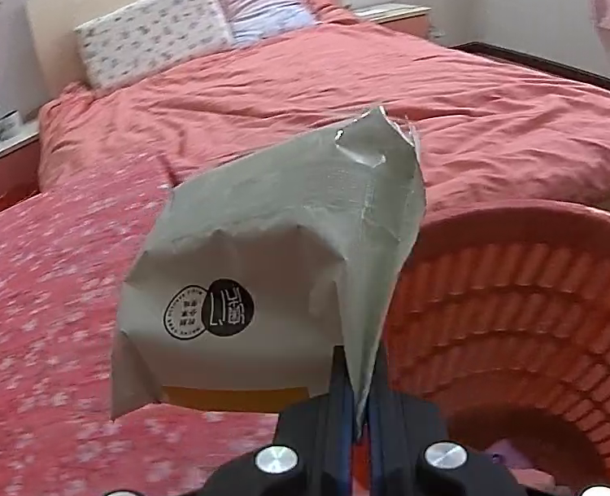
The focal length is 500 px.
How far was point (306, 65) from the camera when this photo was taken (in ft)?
5.598

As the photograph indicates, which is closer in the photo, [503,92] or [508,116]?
[508,116]

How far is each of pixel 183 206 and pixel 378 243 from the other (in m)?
0.066

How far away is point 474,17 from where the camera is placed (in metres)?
2.904

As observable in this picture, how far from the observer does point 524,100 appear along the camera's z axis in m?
1.111

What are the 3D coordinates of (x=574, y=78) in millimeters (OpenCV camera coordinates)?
(1486, -953, 2394)

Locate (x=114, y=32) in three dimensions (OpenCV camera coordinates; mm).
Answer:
(-864, -934, 1961)

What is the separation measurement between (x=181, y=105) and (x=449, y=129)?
956 mm

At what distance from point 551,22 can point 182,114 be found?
2.124 meters

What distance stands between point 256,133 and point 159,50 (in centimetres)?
108.7

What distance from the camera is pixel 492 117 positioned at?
1.045m

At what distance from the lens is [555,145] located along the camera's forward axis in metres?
0.894

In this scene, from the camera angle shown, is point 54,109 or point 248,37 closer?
point 54,109

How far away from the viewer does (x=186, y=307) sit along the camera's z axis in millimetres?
144

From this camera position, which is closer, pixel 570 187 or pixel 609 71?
pixel 570 187

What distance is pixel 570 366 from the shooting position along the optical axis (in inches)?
15.18

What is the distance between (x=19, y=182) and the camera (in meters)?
1.942

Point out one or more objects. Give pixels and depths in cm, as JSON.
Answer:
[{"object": "grey-white paper bag", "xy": [266, 296], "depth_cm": 13.4}]
